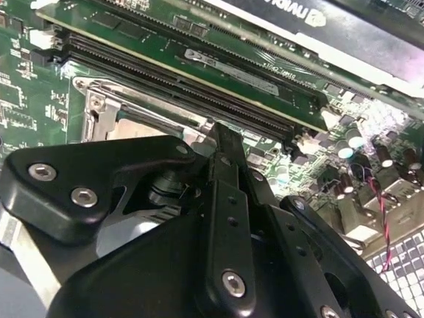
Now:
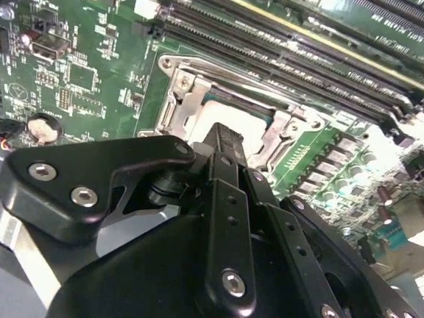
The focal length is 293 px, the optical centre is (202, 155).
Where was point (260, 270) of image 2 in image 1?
on the gripper
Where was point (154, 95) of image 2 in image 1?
[75, 111]
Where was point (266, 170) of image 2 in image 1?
hidden
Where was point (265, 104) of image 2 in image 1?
[173, 122]
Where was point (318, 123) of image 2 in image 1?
hidden
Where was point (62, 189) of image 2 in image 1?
on the gripper
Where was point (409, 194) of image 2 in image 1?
[326, 204]
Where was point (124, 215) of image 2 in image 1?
on the gripper
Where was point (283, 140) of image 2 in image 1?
hidden
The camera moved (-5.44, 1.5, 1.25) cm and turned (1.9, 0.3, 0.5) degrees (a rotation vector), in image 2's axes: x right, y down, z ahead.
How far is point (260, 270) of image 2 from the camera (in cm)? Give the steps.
Same point in image 1: it moves with the camera, so can't triangulate
Estimated depth ≈ 8.2 cm
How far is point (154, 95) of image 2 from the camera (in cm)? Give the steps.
Same point in image 1: (75, 111)
Lens distortion: small
Without the rotation = (75, 111) rotated by (-1.9, -0.3, -0.5) degrees = (73, 122)
Disparity in x = 73 − 154 = -81 px
Pixels from centre = 73 − 202 = -129 px
Depth = (focal length × move right − pixels from centre × move ahead) / disparity = (293 × (-5.44) − (-129) × 1.25) / (-81) = (-1593.92 − (-161.25)) / (-81) = -1432.67 / (-81) = 17.7 cm
